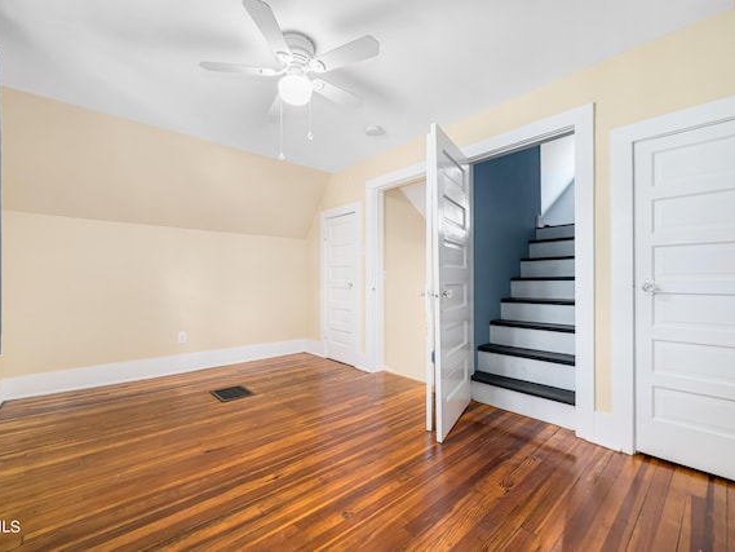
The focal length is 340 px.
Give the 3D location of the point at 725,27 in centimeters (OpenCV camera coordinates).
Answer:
(180, -124, 170)

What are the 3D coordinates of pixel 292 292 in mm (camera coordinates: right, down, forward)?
(-1037, 235, 4646)

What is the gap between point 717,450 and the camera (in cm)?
172

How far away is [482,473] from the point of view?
1.78 metres

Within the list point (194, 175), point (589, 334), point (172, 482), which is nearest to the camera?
point (172, 482)

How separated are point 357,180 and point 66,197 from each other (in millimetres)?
2760

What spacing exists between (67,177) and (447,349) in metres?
3.49

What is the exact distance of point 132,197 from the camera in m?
3.28

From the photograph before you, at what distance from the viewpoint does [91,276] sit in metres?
3.23

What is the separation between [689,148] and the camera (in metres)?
1.80

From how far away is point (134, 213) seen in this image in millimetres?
3403

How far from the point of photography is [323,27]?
1.82 meters

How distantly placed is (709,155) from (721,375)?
3.70 ft

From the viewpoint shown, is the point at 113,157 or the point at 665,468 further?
the point at 113,157

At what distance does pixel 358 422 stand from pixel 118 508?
1398 mm

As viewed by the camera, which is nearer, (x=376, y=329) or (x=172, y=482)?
(x=172, y=482)

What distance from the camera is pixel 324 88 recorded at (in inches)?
81.5

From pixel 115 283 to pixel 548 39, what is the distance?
13.4 feet

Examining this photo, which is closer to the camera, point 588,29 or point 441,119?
point 588,29

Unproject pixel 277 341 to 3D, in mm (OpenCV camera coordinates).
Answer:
(-1201, 877, 4458)

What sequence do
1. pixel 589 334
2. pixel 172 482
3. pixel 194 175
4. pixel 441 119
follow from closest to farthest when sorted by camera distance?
pixel 172 482 < pixel 589 334 < pixel 441 119 < pixel 194 175

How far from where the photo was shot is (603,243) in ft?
6.80

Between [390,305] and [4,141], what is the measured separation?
3.57 meters
